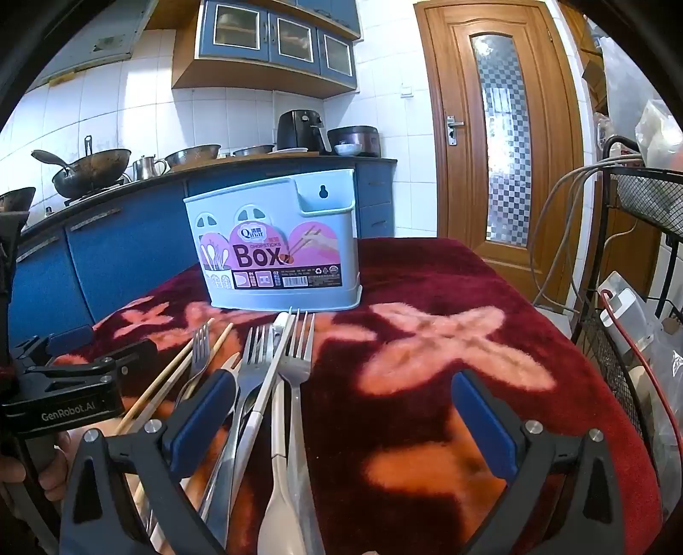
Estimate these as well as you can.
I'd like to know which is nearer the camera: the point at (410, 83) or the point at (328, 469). point at (328, 469)
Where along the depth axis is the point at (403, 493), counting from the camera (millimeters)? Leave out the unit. 92
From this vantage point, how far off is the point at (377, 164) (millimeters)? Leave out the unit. 1348
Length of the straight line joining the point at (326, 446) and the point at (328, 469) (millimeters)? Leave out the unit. 15
